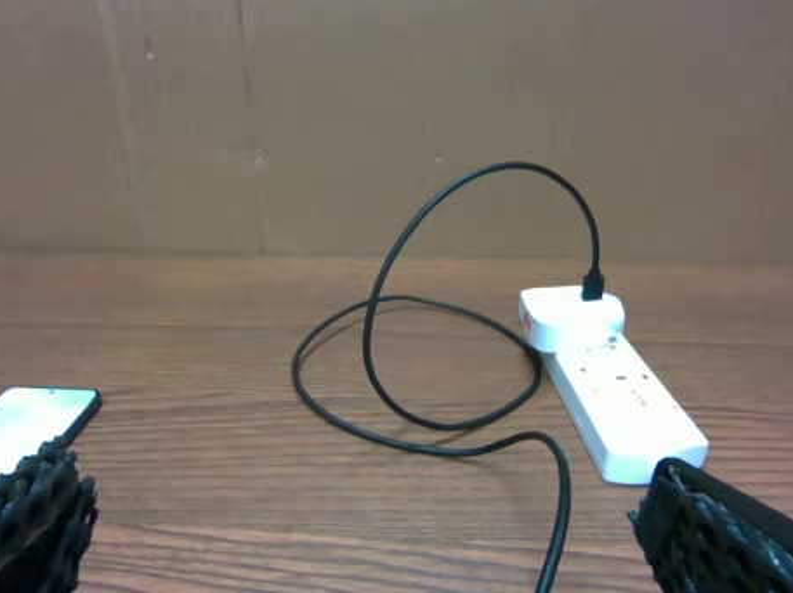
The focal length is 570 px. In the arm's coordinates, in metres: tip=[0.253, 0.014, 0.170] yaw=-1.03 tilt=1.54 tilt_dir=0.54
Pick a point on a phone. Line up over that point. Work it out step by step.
Phone: pixel (35, 413)
Spot straight below the gripper: below the image
Offset right in the image ≈ -0.239 m
Offset up in the image ≈ 0.232 m
Image right, in the arm's axes = (cos(yaw), sin(yaw)) = (cos(-1.03), sin(-1.03)) = (0.515, -0.857)
Image up, in the arm's axes = (-sin(yaw), cos(yaw)) = (0.857, 0.515)
Move = offset right × image right + offset up × image up = -0.239 × (0.515, -0.857) + 0.232 × (0.857, 0.515) = (0.076, 0.324) m
Goal = tip + move = (0.253, 0.014) + (0.076, 0.324) = (0.329, 0.338) m
Distance to move = √(0.076² + 0.324²) = 0.333 m
Lined up before the move (within 0.02 m)? 0.333 ≥ 0.02, so no
